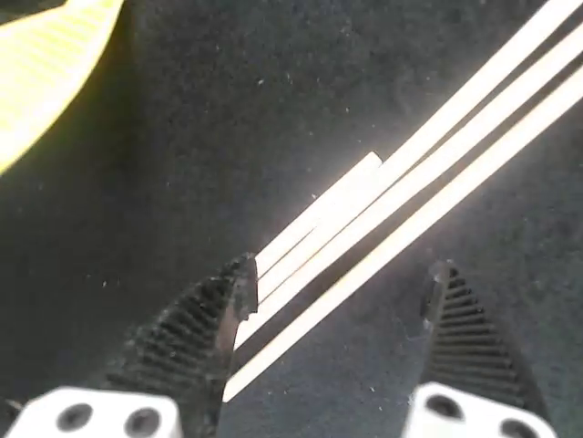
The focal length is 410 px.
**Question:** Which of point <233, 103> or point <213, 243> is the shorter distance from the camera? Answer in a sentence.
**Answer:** That's point <233, 103>.

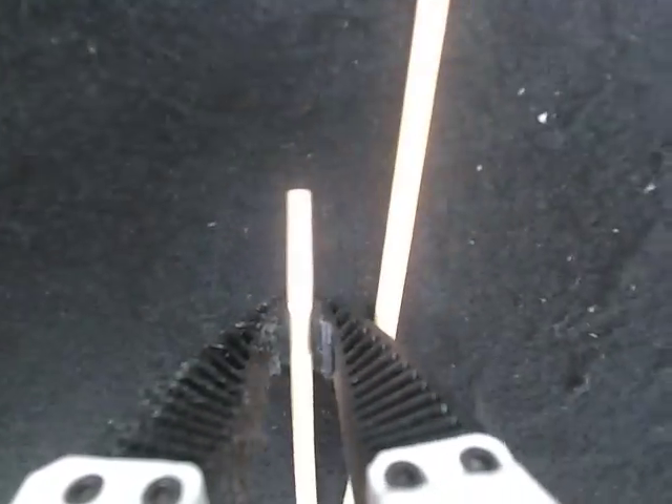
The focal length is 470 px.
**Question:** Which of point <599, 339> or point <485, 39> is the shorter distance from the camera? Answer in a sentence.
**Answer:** That's point <485, 39>.

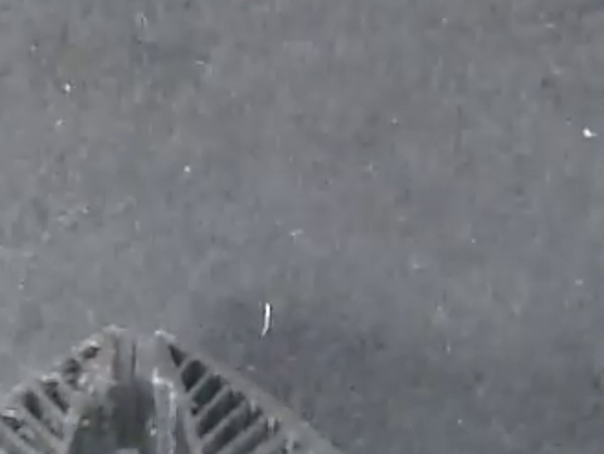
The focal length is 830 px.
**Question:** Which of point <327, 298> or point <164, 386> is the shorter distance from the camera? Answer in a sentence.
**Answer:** That's point <164, 386>.

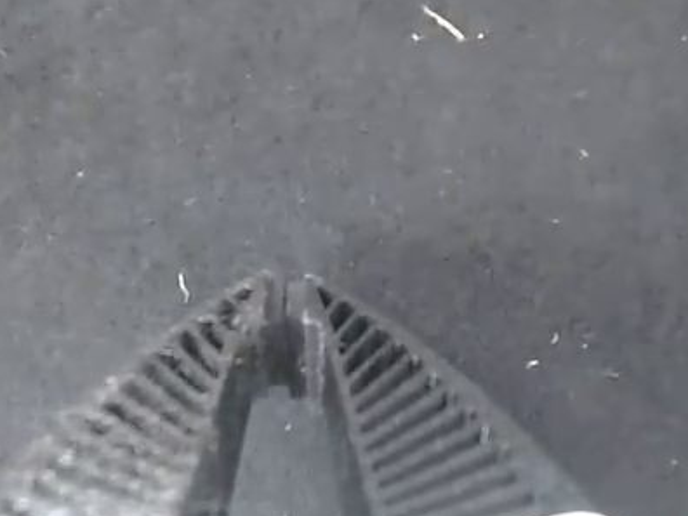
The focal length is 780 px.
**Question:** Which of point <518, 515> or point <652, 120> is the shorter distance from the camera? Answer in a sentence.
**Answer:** That's point <518, 515>.

